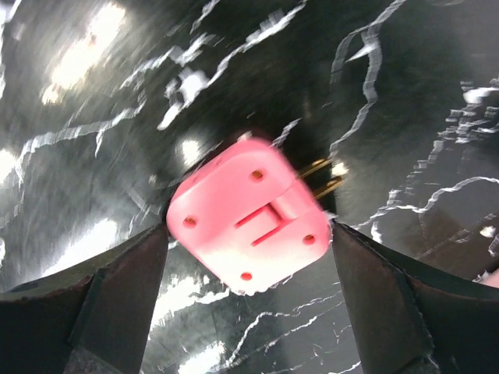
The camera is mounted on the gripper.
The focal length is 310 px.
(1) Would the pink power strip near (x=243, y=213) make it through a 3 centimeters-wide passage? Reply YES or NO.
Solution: NO
